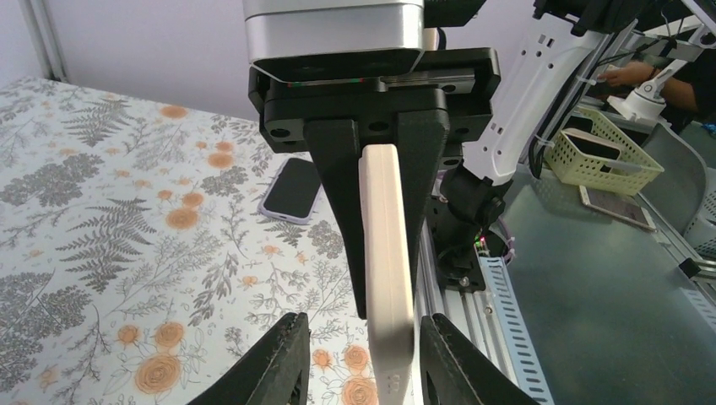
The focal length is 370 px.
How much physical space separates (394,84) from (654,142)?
1.103 metres

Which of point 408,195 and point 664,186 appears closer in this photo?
point 408,195

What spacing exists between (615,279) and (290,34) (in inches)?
28.32

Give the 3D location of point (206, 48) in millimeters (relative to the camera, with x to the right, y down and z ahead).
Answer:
(-295, -295, 700)

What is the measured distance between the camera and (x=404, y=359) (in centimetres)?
9.5

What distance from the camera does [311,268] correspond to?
0.495 meters

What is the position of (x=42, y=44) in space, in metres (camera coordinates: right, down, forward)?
(-0.592, -0.293, 0.676)

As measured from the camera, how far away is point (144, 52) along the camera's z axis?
704 mm

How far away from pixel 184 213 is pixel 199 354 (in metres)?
0.214

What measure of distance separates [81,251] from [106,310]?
9.4cm

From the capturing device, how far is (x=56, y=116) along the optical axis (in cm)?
60.7

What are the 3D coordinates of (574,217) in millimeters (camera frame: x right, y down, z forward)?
(433, 32, 730)

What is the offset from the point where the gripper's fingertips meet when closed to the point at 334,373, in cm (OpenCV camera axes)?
(-2.9, 15.2, 30.1)

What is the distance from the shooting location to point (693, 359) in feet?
1.712

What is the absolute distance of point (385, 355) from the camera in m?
0.094

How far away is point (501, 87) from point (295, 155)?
375mm

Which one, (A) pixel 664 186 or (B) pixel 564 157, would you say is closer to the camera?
(B) pixel 564 157

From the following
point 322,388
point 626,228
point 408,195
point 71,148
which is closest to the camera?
point 408,195

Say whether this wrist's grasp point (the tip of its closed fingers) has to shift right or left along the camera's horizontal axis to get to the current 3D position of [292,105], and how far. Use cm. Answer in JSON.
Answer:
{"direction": "left", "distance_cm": 2.8}

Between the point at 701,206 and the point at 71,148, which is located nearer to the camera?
the point at 71,148

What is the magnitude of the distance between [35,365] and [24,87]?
0.554 metres

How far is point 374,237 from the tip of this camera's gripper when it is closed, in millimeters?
26

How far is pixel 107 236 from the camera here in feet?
1.501

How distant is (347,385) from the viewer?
39.0 cm

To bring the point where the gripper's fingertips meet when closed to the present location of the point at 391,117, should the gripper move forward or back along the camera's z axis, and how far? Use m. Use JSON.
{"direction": "forward", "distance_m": 0.044}

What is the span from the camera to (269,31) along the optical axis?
8.1cm

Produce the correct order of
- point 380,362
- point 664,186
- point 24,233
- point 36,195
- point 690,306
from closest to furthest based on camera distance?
point 380,362 → point 24,233 → point 36,195 → point 690,306 → point 664,186
